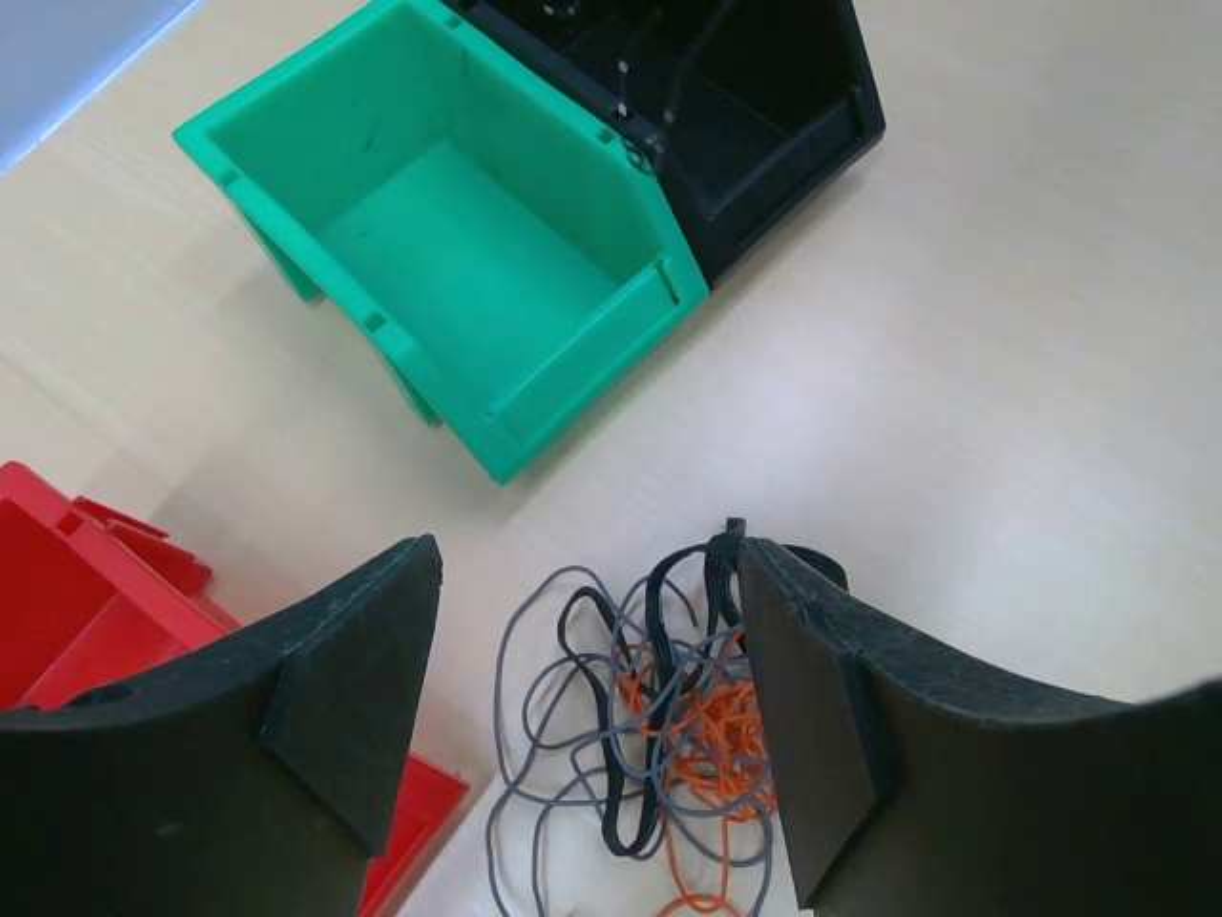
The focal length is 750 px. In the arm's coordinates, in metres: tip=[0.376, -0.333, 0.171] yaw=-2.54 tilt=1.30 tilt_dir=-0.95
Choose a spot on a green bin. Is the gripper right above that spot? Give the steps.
Green bin: pixel (413, 176)
Going straight down, the gripper lands at: (620, 664)
Error right in the image ≈ -0.102 m
Error up in the image ≈ 0.238 m
Image right, in the arm's axes = (cos(yaw), sin(yaw)) = (cos(-2.54), sin(-2.54)) = (-0.824, -0.566)
Image up, in the arm's axes = (-sin(yaw), cos(yaw)) = (0.566, -0.824)
Move = error right × image right + error up × image up = -0.102 × (-0.824, -0.566) + 0.238 × (0.566, -0.824) = (0.219, -0.138) m
New position = tip + move = (0.376, -0.333) + (0.219, -0.138) = (0.595, -0.471) m
Length of the move = √(0.219² + (-0.138)²) = 0.259 m
Lined up (within 0.02 m)? 0.259 ≥ 0.02, so no
